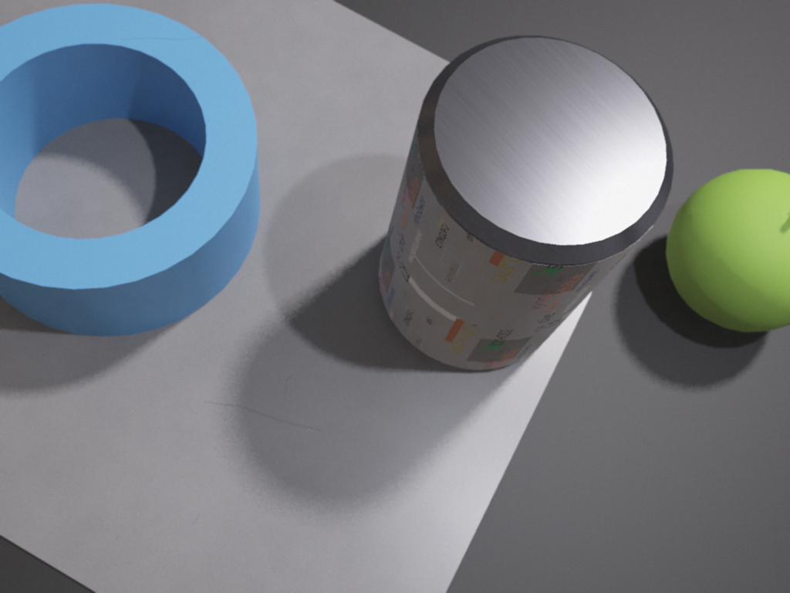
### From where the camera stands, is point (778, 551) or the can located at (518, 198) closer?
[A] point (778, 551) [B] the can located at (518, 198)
[B] the can located at (518, 198)

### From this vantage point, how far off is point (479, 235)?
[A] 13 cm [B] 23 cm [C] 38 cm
[B] 23 cm

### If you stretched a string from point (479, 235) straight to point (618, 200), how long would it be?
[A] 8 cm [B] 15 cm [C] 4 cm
[C] 4 cm

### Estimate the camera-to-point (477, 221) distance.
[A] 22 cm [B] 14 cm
[A] 22 cm

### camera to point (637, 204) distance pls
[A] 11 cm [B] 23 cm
[B] 23 cm

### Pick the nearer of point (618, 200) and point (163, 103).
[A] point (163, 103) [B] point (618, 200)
[B] point (618, 200)

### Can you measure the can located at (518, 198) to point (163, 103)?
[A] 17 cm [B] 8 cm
[A] 17 cm

